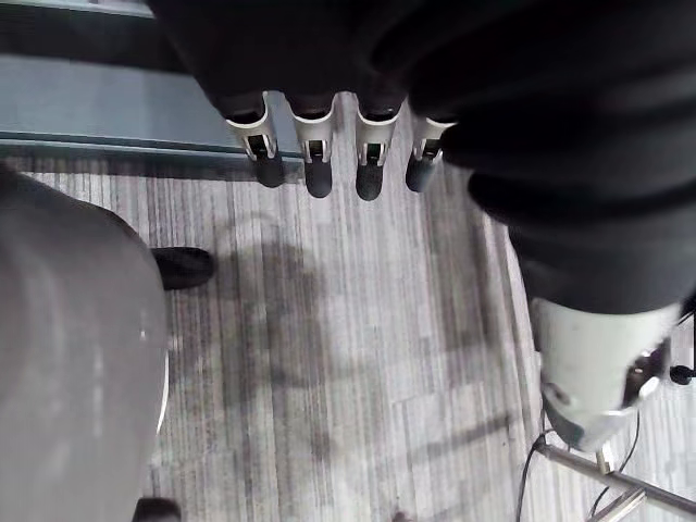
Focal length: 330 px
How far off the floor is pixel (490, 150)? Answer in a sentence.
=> Its height is 55.8 centimetres.
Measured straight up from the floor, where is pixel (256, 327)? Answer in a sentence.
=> It's 0.0 centimetres up.
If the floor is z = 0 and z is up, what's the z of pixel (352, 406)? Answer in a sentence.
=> It's 0.0 centimetres up.
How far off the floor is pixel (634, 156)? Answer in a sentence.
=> It's 57.8 centimetres up.
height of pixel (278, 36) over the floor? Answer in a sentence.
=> It's 54.6 centimetres up.
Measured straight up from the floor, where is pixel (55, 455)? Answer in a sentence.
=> Its height is 40.3 centimetres.
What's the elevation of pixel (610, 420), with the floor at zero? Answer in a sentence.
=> Its height is 52.8 centimetres.
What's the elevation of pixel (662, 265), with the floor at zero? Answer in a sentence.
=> It's 57.1 centimetres up.
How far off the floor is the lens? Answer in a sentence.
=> It's 61.1 centimetres up.
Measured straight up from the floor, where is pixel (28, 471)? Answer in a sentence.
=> It's 41.9 centimetres up.
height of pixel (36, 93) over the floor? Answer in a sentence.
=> Its height is 14.4 centimetres.
